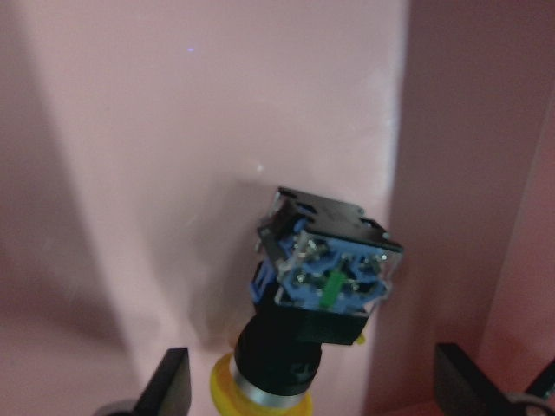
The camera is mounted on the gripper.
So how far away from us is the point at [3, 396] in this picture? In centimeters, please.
14.5 centimeters

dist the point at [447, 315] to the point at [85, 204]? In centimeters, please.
15.4 centimeters

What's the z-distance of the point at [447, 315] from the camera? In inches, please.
7.1 inches

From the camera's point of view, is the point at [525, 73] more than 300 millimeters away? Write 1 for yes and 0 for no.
0

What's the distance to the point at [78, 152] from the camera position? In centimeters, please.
11.0 centimeters

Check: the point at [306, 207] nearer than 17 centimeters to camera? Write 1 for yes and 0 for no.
1

